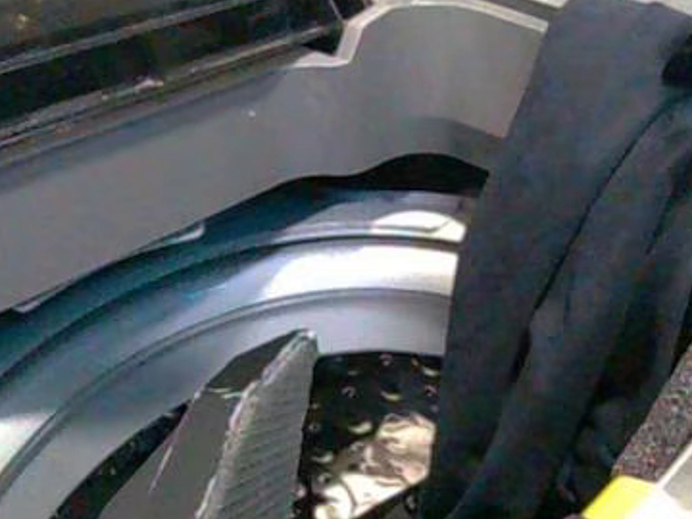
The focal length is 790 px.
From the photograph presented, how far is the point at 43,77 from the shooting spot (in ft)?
1.167

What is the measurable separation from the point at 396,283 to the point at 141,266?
15.5 cm

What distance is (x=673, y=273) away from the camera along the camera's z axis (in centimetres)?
29.5

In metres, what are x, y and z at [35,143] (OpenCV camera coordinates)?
(-0.133, -0.050, 0.356)

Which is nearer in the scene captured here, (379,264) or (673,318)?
(673,318)

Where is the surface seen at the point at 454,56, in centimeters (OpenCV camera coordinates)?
(6.0, -11.1, 42.4)

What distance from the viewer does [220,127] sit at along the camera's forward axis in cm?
40.3

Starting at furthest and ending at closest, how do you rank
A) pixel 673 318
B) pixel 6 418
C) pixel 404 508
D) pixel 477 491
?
pixel 404 508, pixel 6 418, pixel 477 491, pixel 673 318

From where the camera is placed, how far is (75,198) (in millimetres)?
374

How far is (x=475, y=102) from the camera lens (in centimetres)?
42.6

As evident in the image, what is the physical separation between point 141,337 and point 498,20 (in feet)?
0.876

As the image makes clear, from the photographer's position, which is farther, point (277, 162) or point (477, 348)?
point (277, 162)

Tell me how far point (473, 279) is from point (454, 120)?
11.0 cm

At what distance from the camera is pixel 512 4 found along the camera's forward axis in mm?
411

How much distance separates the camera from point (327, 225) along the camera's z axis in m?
0.491

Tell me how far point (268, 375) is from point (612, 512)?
12.3cm

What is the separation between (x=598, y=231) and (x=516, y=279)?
4.7 cm

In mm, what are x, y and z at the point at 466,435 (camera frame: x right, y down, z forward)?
(60, 88, 385)

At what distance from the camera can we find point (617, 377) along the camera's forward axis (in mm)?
324

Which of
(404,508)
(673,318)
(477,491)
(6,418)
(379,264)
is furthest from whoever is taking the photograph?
(404,508)

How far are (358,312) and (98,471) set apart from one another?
182mm

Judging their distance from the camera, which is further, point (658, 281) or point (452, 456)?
point (452, 456)

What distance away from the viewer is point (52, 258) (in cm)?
38.3
